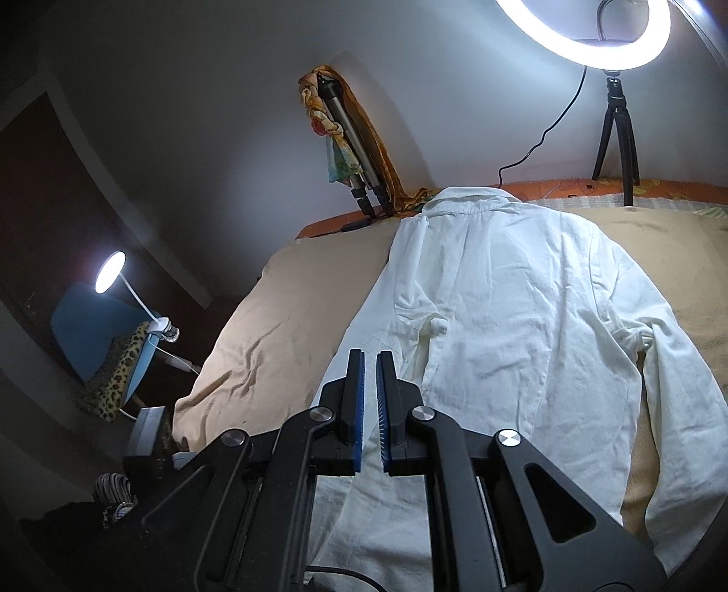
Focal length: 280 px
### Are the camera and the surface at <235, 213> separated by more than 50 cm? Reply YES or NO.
YES

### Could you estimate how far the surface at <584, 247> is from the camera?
About 26.8 cm

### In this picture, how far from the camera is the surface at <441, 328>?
About 29.3 cm

